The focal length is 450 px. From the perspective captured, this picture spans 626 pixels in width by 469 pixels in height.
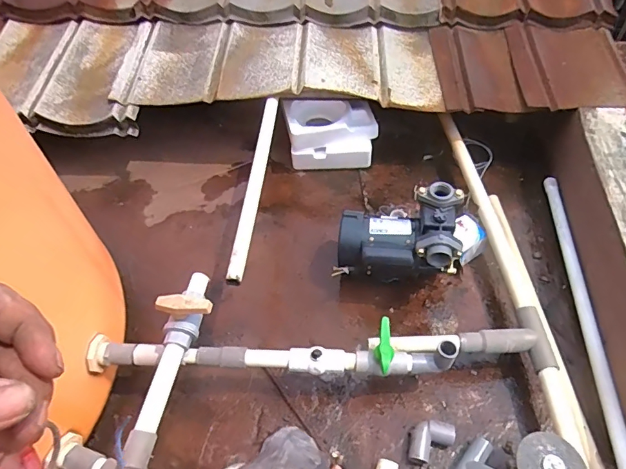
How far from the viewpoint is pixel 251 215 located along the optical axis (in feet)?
2.731

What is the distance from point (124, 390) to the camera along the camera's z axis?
2.755ft

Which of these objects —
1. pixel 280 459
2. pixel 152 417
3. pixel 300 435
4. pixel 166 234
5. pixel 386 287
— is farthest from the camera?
pixel 166 234

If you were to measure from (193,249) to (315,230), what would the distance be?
0.903 ft

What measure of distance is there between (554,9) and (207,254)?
1.129 meters

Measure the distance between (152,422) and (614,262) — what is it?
31.07 inches

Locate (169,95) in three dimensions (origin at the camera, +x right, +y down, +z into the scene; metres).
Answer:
(-0.339, -0.332, 1.109)

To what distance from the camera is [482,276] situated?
0.926 meters

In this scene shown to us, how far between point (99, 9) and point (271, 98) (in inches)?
24.40

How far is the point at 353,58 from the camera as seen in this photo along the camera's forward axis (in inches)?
45.12

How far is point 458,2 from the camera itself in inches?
47.45

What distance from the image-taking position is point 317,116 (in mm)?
1149

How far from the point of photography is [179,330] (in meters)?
0.678

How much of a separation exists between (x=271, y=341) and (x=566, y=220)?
698 millimetres

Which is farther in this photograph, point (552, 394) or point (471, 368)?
point (471, 368)

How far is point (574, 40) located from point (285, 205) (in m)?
0.881

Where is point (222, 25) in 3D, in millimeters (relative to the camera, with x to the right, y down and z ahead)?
(-241, -562, 1234)

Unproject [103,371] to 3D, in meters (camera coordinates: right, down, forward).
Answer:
(-0.328, 0.216, 0.741)

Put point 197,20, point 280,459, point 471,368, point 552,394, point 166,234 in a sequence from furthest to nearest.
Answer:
point 197,20 > point 166,234 > point 471,368 > point 552,394 > point 280,459

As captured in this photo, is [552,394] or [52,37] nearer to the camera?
[552,394]

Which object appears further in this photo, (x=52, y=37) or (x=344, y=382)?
(x=52, y=37)

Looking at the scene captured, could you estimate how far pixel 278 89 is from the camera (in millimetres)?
1061

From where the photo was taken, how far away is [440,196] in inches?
31.69
